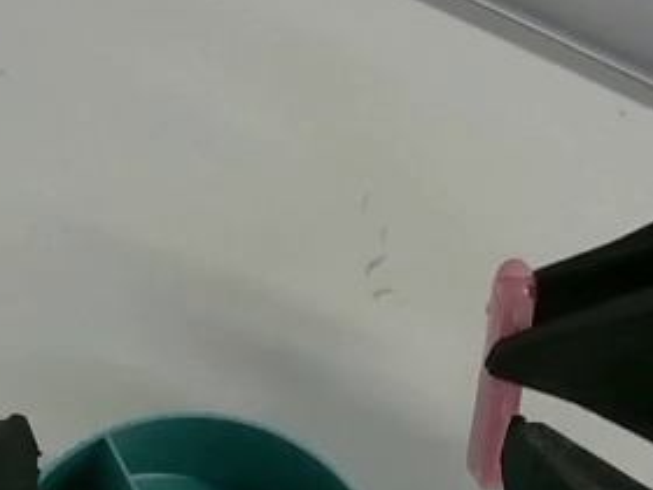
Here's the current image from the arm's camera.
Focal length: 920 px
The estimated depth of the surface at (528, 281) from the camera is 11.0 inches.
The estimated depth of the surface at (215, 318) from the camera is 17.9 inches.
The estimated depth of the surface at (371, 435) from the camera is 17.8 inches.
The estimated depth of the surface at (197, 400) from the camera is 16.8 inches.
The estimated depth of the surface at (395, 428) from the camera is 18.1 inches.
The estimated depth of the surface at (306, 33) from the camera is 22.8 inches.
